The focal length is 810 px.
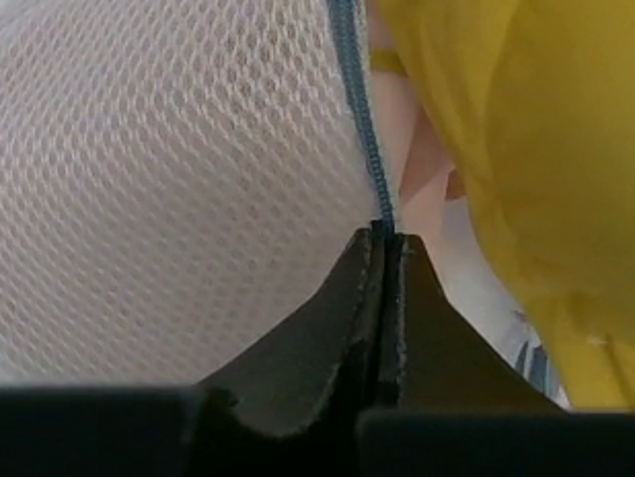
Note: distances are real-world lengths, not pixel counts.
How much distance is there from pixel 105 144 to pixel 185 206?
0.068ft

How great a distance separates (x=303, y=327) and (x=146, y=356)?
8.8 cm

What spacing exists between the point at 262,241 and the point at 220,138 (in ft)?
0.069

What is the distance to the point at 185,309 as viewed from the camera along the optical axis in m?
0.171

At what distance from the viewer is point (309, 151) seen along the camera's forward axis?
146 millimetres

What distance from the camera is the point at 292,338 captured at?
0.317 feet

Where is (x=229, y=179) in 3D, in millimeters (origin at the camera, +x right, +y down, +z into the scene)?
(-16, -11, 155)

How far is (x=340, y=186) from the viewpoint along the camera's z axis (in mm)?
146

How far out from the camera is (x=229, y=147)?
0.152 meters

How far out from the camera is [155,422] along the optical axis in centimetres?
3.6

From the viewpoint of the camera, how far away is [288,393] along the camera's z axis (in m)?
0.080

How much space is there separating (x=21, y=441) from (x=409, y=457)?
16mm

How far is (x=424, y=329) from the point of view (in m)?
0.097

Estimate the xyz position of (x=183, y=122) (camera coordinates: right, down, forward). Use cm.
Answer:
(-2.5, -2.2, 15.5)

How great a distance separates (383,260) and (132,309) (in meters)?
0.069

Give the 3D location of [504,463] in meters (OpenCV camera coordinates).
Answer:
(0.007, 0.009, 0.032)

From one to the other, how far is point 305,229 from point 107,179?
0.139ft

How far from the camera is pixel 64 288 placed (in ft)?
0.596
